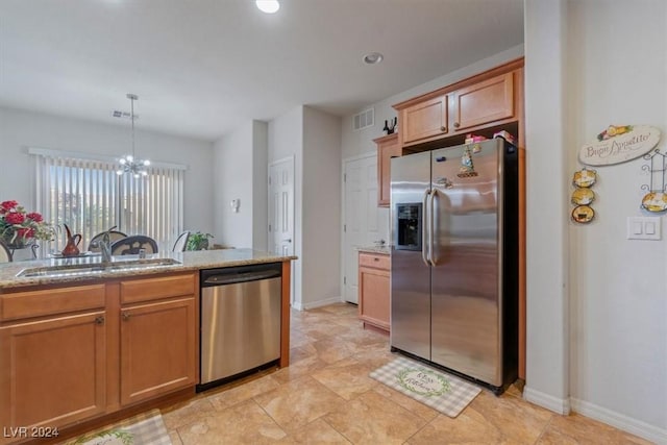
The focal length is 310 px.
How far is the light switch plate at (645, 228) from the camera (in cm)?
174.2
